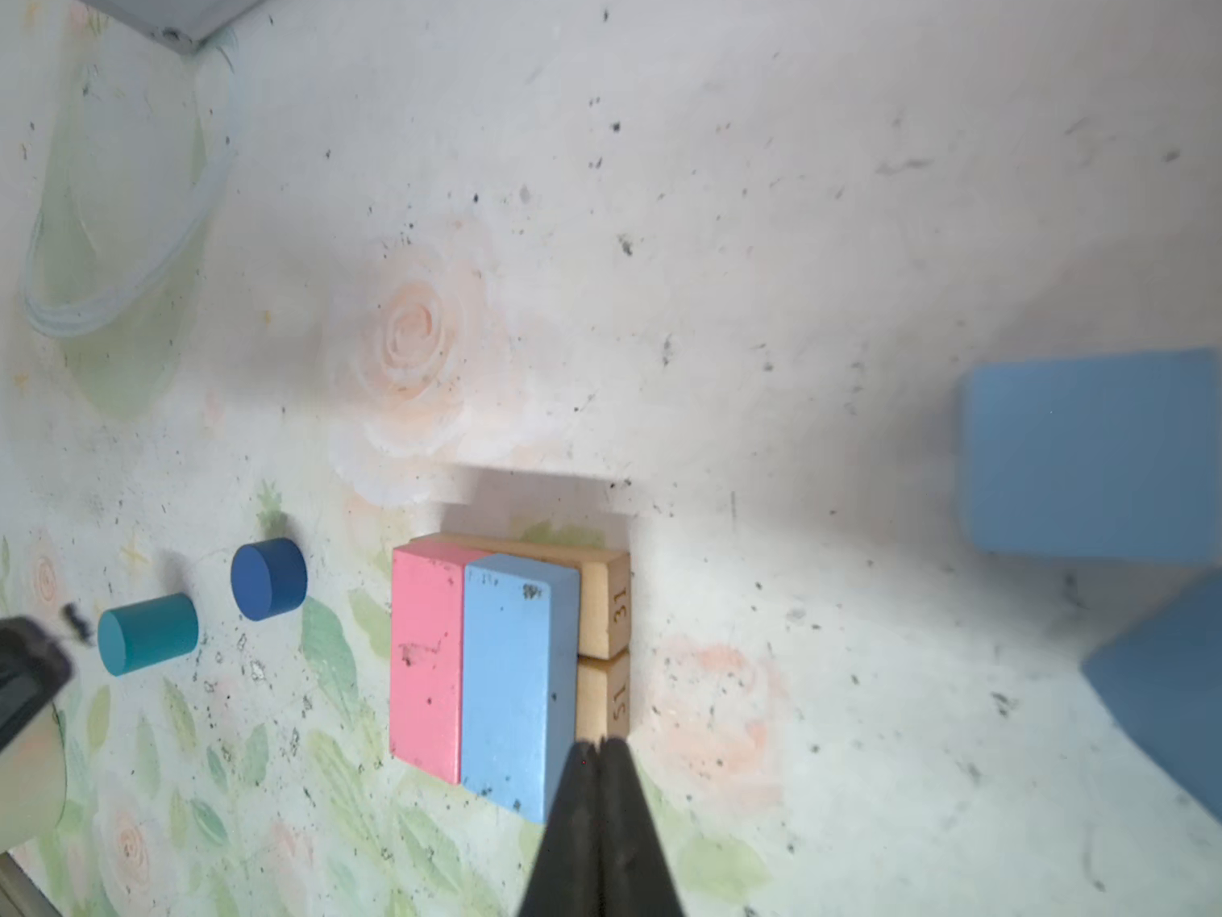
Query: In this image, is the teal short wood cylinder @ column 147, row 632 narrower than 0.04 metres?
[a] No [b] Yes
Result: [b]
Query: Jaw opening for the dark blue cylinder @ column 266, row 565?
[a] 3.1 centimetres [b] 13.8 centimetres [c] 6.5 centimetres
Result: [a]
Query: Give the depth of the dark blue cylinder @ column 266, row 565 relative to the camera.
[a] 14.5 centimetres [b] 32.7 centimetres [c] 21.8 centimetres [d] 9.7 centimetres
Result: [c]
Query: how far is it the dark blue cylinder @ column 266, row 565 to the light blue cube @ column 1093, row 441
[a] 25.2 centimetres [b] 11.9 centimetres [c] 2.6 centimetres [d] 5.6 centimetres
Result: [a]
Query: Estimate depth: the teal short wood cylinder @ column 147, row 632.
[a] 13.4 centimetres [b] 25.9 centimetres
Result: [b]
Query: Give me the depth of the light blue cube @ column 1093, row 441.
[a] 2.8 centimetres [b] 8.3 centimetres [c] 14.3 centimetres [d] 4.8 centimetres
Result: [b]
